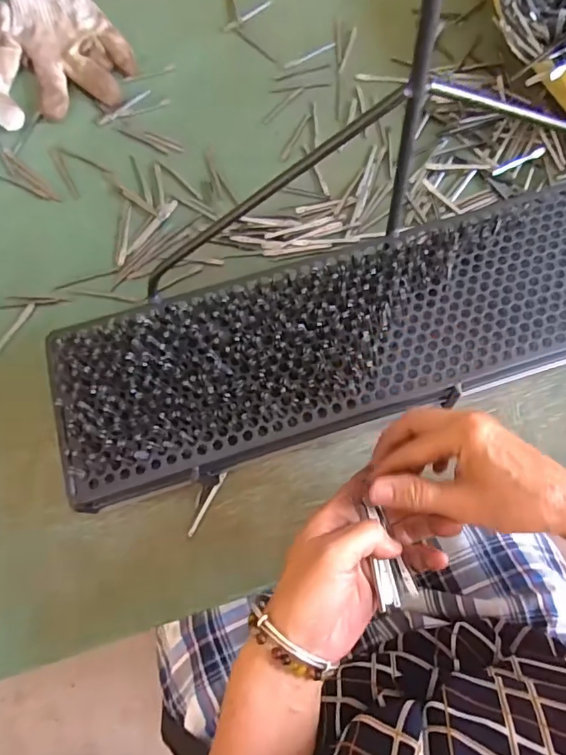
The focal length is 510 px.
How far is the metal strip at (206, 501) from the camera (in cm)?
44.3
